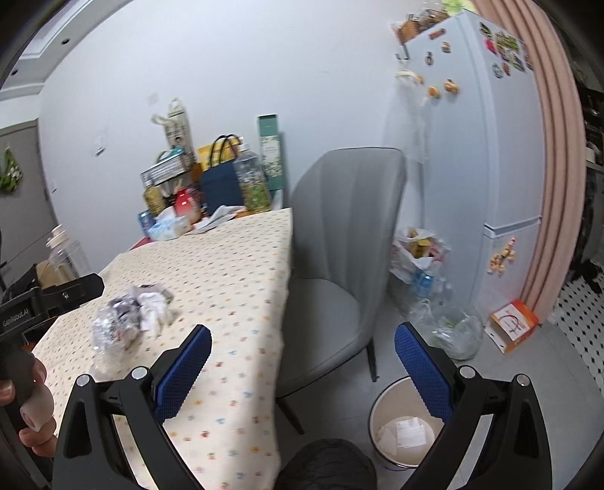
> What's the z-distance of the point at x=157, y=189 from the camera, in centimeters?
It's roughly 86.4 cm from the lens.
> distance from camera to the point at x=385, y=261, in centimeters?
About 50.0 cm.
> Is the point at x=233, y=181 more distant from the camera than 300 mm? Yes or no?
yes
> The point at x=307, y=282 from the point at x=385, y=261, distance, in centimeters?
40.8 cm or so.
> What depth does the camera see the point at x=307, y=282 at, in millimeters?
862 mm.
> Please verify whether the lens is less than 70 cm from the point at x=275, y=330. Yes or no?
yes
